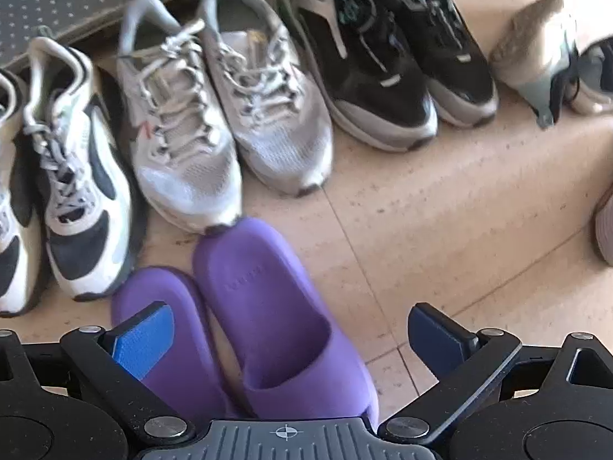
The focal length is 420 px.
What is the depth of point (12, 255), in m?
0.329
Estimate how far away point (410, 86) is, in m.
0.377
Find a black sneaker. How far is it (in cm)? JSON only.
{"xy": [335, 5], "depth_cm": 37.7}
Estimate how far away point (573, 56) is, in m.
0.376
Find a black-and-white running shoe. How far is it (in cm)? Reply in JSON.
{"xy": [97, 209], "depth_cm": 33.9}
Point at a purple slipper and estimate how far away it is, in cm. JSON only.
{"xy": [302, 368], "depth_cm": 32.9}
